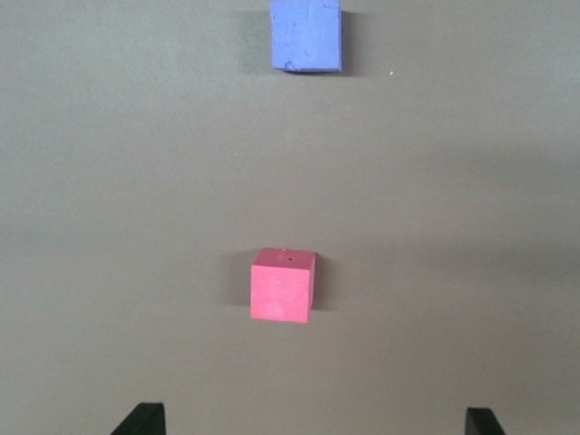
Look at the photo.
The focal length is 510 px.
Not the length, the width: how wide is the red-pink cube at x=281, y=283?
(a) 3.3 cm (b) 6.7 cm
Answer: b
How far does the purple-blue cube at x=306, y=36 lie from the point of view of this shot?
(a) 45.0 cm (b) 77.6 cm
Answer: a
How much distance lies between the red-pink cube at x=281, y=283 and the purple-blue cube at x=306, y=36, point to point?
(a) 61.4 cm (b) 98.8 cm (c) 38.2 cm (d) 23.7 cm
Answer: d
